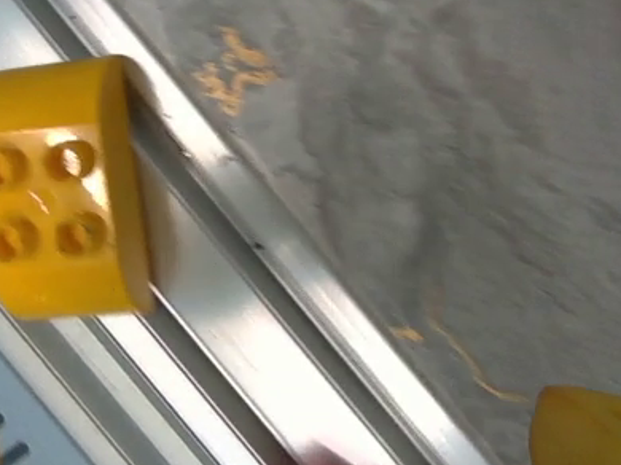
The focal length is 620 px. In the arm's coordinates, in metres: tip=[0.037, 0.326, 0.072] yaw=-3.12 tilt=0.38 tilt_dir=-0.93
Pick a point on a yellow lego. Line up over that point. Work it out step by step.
Yellow lego: at (58, 195)
Spot straight below the gripper: (316, 300)
Error right in the image ≈ -0.053 m
Error up in the image ≈ 0.029 m
Image right, in the arm's axes = (cos(yaw), sin(yaw)) = (cos(-3.12), sin(-3.12)) = (-1.000, -0.022)
Image up, in the arm's axes = (-sin(yaw), cos(yaw)) = (0.022, -1.000)
Move = error right * image right + error up * image up = -0.053 * (-1.000, -0.022) + 0.029 * (0.022, -1.000) = (0.054, -0.028) m
Target = tip + move = (0.037, 0.326) + (0.054, -0.028) = (0.091, 0.298) m
Distance to move = sqrt(0.054^2 + (-0.028)^2) = 0.061 m
Lined up before moving (within 0.02 m)? 0.061 >= 0.02, so no
